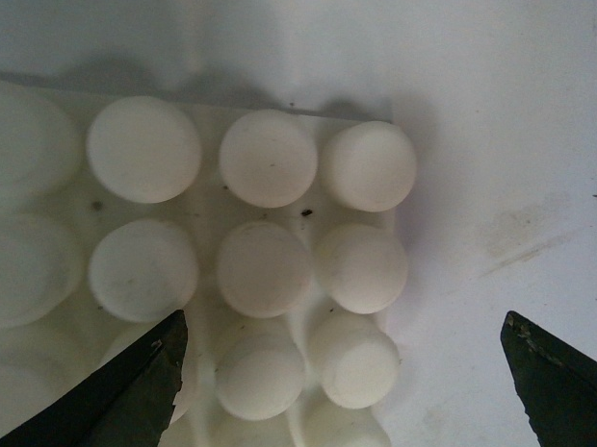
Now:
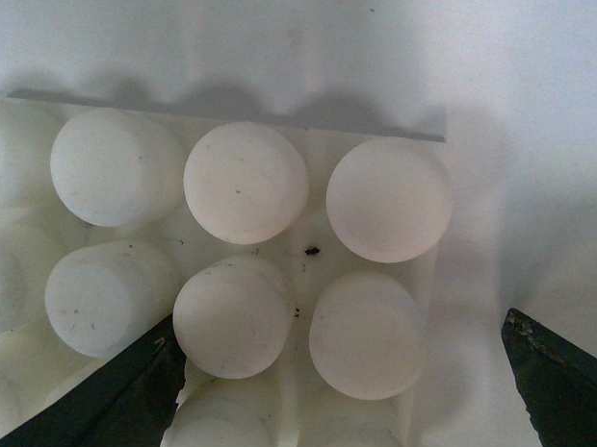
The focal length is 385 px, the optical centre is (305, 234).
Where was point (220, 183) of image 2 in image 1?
moved
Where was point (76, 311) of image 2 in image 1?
moved
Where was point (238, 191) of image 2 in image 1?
moved
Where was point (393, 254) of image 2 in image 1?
moved
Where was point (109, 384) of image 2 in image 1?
on the gripper
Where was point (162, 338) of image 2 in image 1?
on the gripper
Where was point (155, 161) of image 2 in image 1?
moved
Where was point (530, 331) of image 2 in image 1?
on the gripper
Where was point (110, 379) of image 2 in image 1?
on the gripper
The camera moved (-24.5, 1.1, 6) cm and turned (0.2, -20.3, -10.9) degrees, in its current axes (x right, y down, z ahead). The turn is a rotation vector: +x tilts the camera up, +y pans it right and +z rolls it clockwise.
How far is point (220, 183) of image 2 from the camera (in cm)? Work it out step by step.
Same point in image 1: it moved, so can't triangulate
Depth by eye ~ 7.6 cm
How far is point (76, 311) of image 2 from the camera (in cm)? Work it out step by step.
Same point in image 1: it moved, so can't triangulate
Depth by eye ~ 8.4 cm
